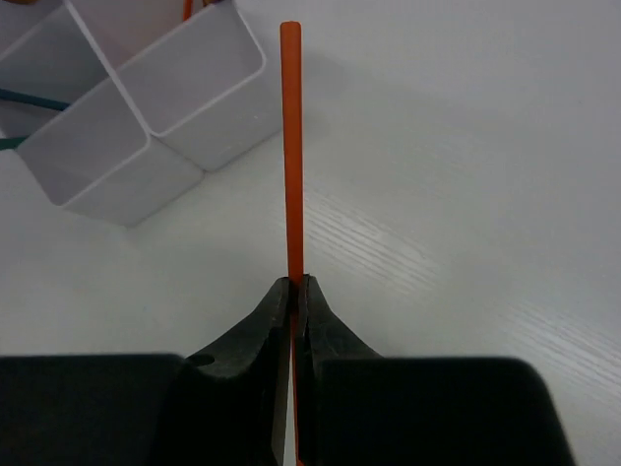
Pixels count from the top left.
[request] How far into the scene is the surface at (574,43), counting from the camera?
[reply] Approx. 27.0 centimeters
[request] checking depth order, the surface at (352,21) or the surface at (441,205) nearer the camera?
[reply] The surface at (441,205)
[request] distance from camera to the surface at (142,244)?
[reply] Approx. 33.5 centimeters
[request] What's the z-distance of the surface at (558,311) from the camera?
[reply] Approx. 23.4 centimeters
